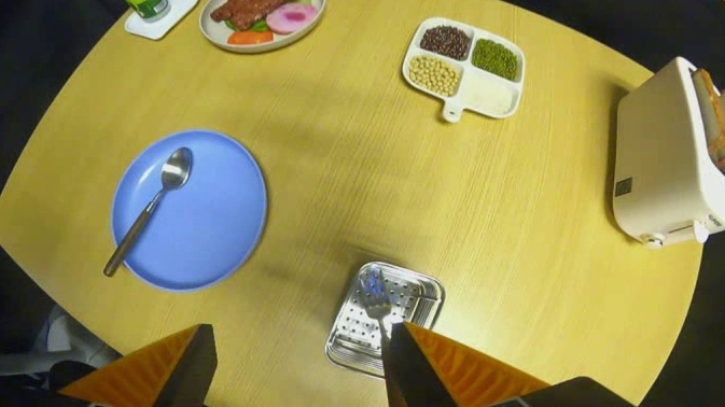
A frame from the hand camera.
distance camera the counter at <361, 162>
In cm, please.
39.9 centimetres
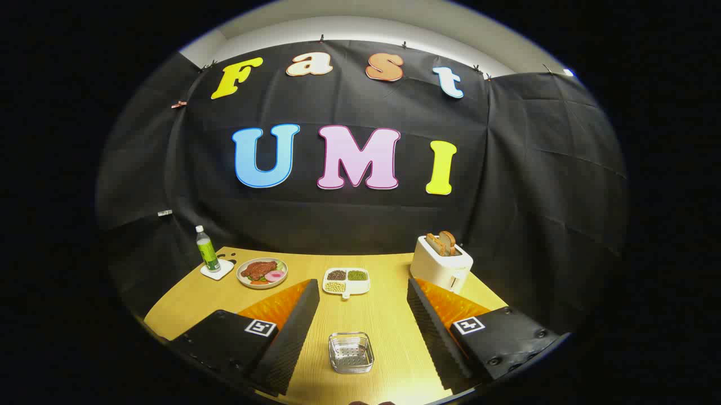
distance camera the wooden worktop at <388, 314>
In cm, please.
42.0 centimetres
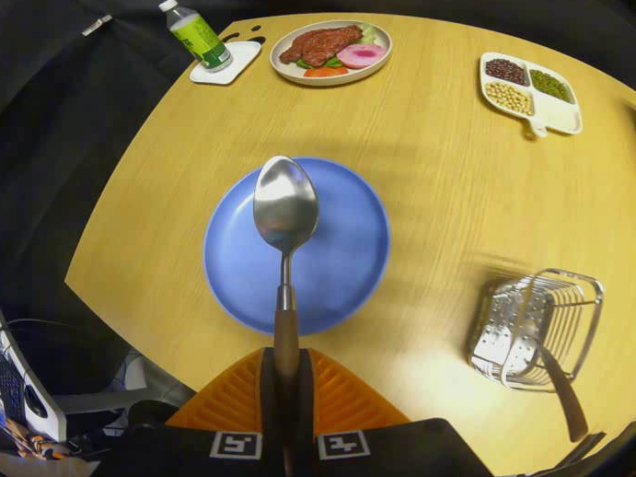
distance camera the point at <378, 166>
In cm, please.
33.5 centimetres
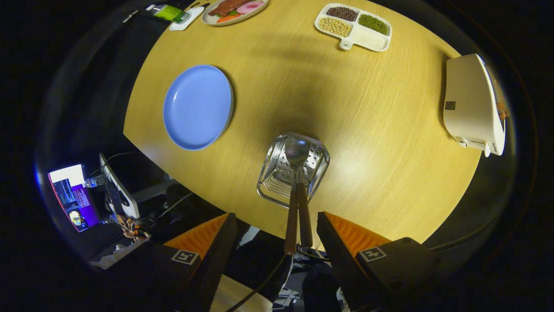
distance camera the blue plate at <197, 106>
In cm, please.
32.6 centimetres
